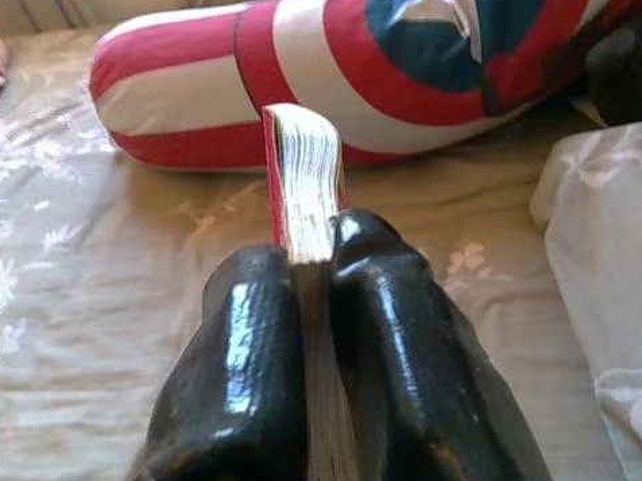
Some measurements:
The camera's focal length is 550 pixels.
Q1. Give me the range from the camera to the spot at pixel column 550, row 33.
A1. Its depth is about 58.9 cm.

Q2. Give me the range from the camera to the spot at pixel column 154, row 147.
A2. Its depth is about 68.5 cm.

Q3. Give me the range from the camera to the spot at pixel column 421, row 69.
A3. Its depth is about 58.0 cm.

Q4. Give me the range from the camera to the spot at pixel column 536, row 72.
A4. Its depth is about 61.0 cm.

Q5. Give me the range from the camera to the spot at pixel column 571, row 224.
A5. Its depth is about 49.8 cm.

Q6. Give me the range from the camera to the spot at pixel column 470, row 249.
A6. Its depth is about 56.9 cm.

